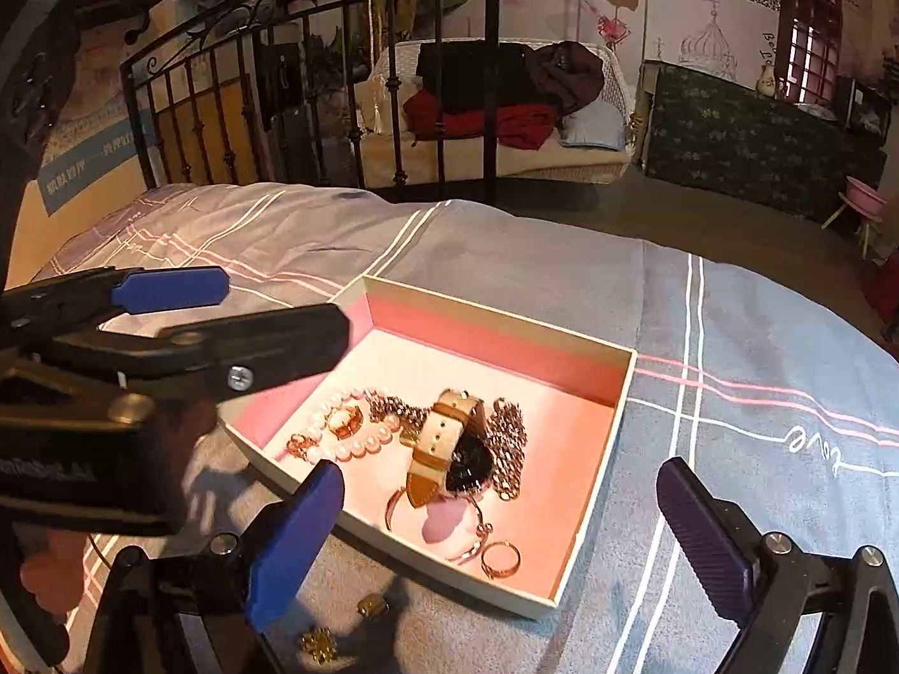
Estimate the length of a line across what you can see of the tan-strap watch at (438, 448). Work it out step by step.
Actual size ~ 5.4 cm
Edges: (407, 494), (475, 397)
Size in pixels = sqrt((475 - 407)**2 + (494 - 397)**2) = 118 px
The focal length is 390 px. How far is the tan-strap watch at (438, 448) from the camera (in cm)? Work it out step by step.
Distance from the camera = focal length * actual size / size in pixels = 390 * 5.4 / 118 = 17.8 cm
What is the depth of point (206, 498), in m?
0.181
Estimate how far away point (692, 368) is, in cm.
26.9
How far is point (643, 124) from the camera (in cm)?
193.3
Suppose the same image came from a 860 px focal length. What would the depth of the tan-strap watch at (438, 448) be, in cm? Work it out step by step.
Distance from the camera = focal length * actual size / size in pixels = 860 * 5.4 / 118 = 39.4 cm
